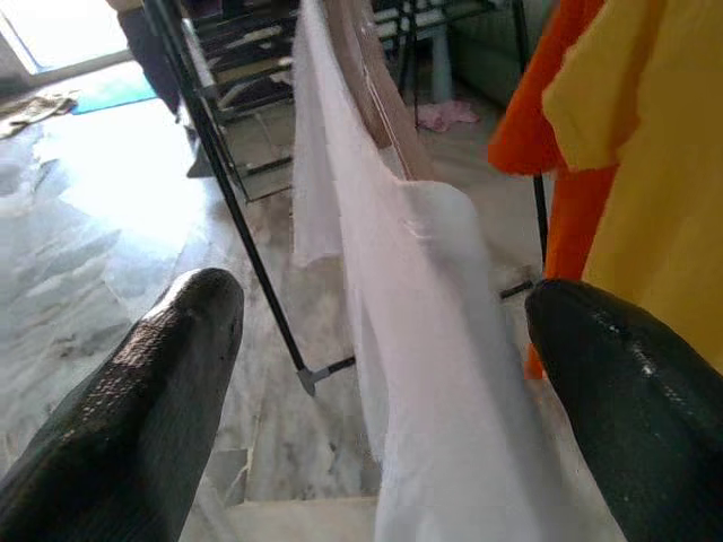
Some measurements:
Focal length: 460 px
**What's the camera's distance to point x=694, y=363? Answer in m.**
0.064 m

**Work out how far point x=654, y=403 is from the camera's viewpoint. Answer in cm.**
6.3 cm

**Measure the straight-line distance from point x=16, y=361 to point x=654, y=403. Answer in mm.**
1287 mm

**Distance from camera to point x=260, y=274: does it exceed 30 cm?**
Yes

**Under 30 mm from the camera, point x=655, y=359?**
No

